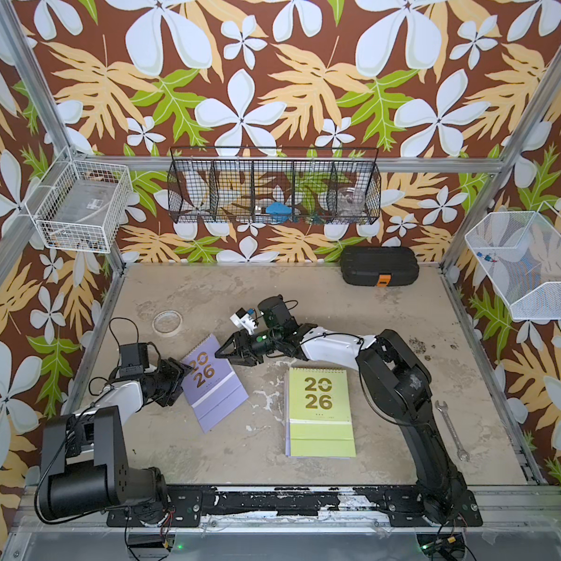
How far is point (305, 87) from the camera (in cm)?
81.0
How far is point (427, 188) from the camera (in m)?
1.03
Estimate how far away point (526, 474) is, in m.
0.82
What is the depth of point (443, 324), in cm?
107.5
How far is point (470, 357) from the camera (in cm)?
100.4
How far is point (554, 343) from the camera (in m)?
0.80
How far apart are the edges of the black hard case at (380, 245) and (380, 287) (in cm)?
16.8
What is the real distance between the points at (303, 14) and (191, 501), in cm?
106.9
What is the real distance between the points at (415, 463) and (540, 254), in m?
0.60
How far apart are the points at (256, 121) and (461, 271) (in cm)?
85.3
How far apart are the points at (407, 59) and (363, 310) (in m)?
0.67
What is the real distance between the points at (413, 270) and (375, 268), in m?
0.13
